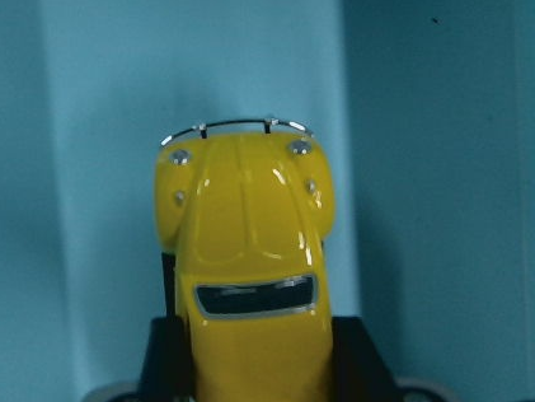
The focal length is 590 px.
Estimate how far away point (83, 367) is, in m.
0.197
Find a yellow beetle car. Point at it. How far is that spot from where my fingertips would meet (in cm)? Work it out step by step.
Where the fingertips would meet: pixel (257, 355), depth ~ 16.0 cm
Yellow beetle car: pixel (244, 195), depth ~ 15.1 cm
Forward = object depth - fingertip depth = 15.1 - 16.0 = -0.9 cm
Right of the fingertips ~ -0.4 cm
Down from the fingertips ~ -4.4 cm
Straight-line distance = sqrt(forward**2 + right**2 + down**2) = sqrt((-0.9)**2 + (-0.4)**2 + (-4.4)**2) = 4.5 cm
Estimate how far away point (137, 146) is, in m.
0.195
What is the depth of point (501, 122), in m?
0.201
